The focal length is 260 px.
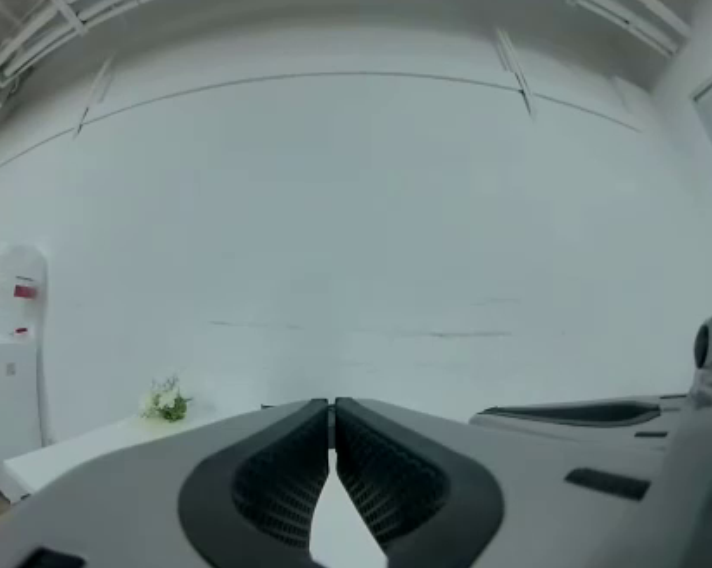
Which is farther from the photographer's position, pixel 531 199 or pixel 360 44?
pixel 360 44

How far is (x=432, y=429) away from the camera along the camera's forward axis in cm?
8.2

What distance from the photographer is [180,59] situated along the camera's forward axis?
961 mm

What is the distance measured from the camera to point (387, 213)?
2.746 ft

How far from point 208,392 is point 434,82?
1487 mm

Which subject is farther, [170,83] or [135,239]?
[170,83]

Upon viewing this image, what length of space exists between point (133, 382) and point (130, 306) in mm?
288

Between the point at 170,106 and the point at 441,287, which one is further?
the point at 170,106

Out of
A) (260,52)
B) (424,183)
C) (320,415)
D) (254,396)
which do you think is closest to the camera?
(320,415)

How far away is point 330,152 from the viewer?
86.8cm

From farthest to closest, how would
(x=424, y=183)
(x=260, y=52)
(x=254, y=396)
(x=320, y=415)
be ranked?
(x=260, y=52)
(x=424, y=183)
(x=254, y=396)
(x=320, y=415)

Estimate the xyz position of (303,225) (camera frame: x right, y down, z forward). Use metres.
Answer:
(-0.171, -0.193, 0.828)

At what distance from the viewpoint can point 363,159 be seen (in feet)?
2.838

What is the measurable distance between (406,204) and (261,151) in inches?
22.40

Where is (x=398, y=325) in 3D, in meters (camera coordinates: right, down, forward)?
(0.129, 0.126, 0.787)

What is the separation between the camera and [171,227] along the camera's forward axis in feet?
2.696

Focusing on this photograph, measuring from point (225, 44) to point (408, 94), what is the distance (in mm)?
1029

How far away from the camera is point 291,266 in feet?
2.649

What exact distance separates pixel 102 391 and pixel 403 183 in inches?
55.24

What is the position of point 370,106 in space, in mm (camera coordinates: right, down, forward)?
(68, -695, 902)

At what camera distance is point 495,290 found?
807 mm

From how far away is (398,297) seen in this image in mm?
799

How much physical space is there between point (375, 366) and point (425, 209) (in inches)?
20.86
